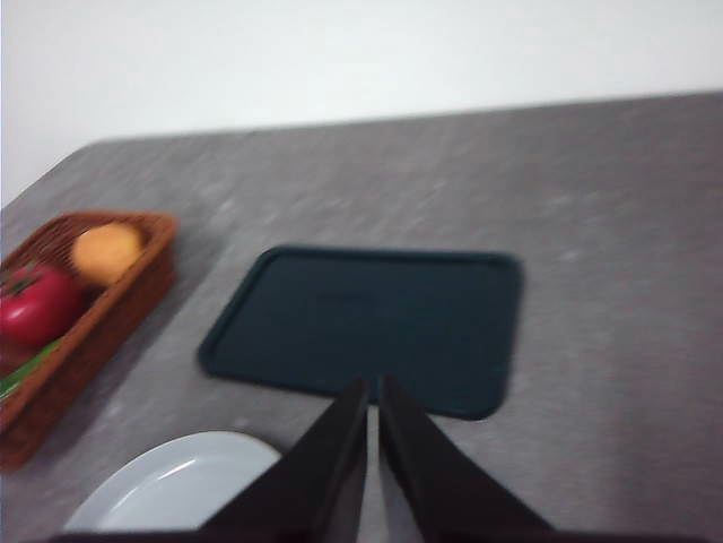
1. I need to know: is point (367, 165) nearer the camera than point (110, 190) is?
Yes.
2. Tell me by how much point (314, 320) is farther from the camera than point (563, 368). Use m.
0.091
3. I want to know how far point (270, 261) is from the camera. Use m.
0.534
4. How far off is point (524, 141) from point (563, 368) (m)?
0.317
